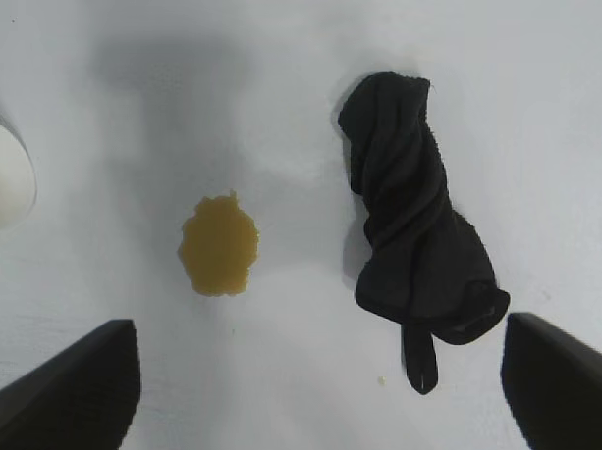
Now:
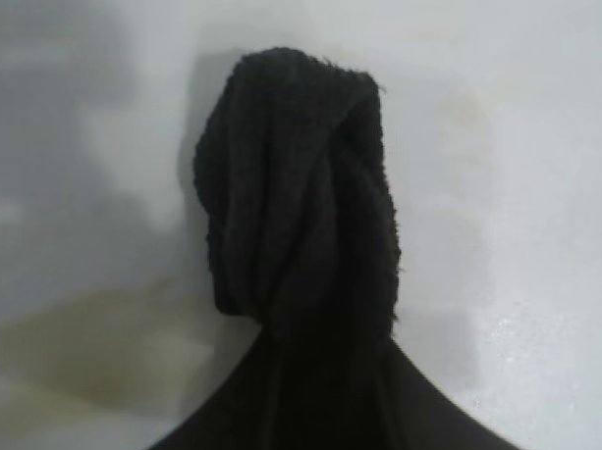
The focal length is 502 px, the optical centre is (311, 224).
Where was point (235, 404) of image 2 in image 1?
on the gripper
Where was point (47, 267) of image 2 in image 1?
[234, 163]
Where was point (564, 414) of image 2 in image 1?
[486, 201]
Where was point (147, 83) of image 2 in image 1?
[261, 76]
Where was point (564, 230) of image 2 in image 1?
[474, 105]
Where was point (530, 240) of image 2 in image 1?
[456, 113]
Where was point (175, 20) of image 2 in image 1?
[268, 45]
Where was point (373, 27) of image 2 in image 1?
[358, 23]
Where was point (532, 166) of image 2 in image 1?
[452, 74]
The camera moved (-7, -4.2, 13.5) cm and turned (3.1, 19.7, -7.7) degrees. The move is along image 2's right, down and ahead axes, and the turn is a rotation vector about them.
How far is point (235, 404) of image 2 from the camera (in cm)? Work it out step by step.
Match in image 1: it moves with the camera, so can't triangulate
Depth ≈ 8.1 cm
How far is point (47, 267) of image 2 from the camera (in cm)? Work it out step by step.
Match in image 1: (234, 163)
Lens distortion: small
With the camera's turn undone = (234, 163) rotated by (-3.1, -19.7, 7.7) degrees = (50, 162)
Shift in y = 162 − 267 = -105 px
Pixels from centre = 162 − 224 = -62 px
Depth = (focal length × move down − pixels from centre × move ahead) ÷ shift = (502 × (-4.2) − (-62) × 13.5) ÷ (-105) = (-2108.4 − (-837)) ÷ (-105) = -1271.4 ÷ (-105) = 12.1 cm
